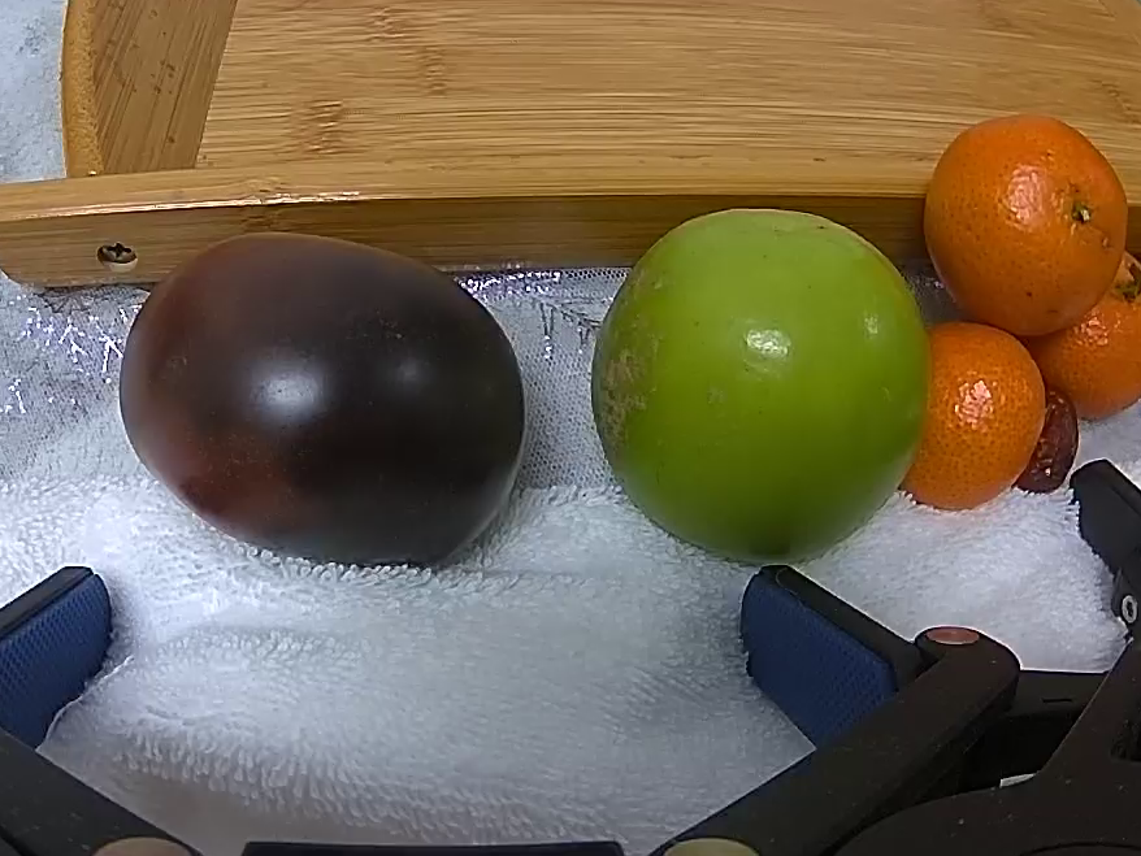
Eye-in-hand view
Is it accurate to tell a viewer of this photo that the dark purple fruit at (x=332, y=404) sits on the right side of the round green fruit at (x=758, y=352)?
No.
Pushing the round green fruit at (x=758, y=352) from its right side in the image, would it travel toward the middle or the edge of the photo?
The middle.
